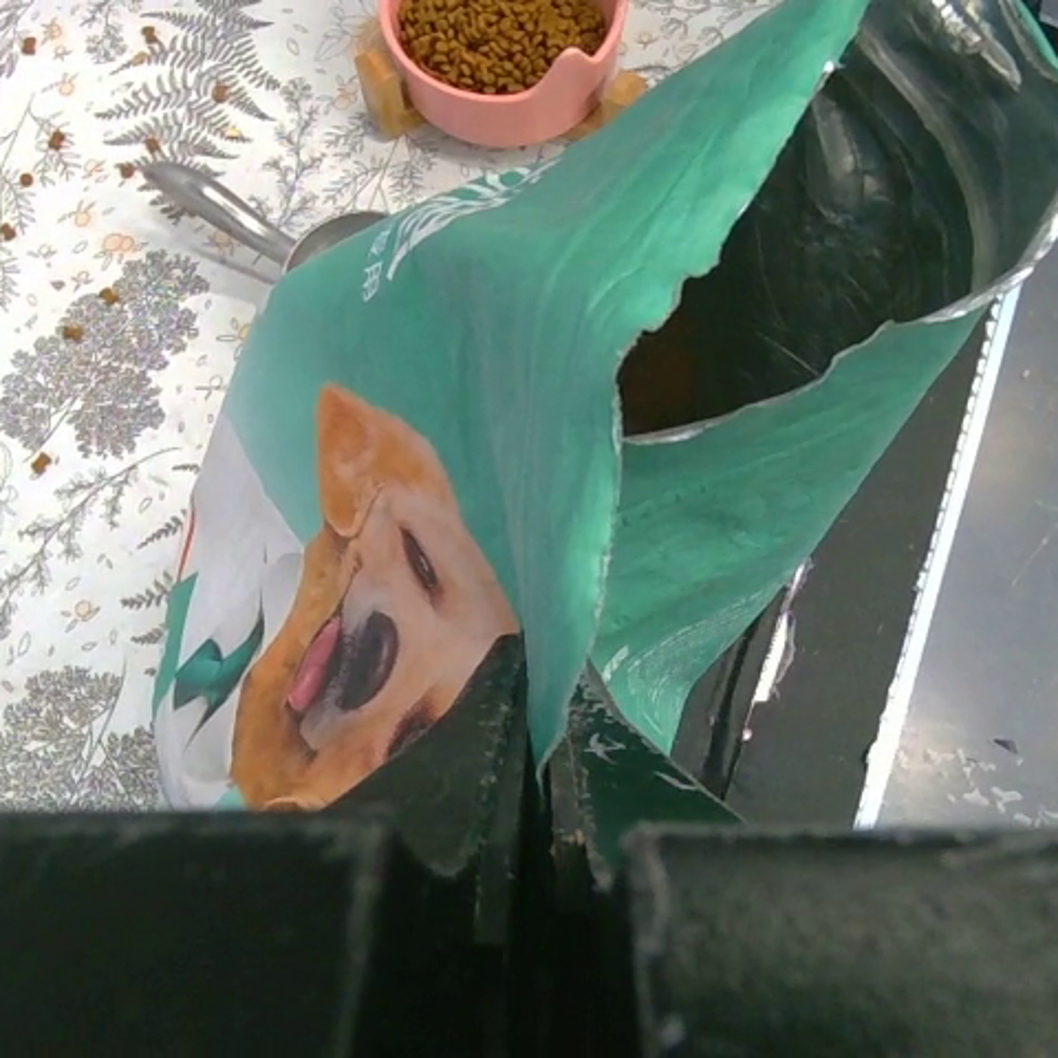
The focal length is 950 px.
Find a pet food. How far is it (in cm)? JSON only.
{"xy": [488, 45], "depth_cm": 49.1}
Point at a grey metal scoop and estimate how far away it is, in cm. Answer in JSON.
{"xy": [188, 186], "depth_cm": 52.3}
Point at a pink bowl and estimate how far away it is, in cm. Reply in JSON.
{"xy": [519, 120], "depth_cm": 48.9}
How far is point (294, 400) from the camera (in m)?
0.202
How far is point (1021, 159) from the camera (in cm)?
13.2
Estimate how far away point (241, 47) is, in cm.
54.9
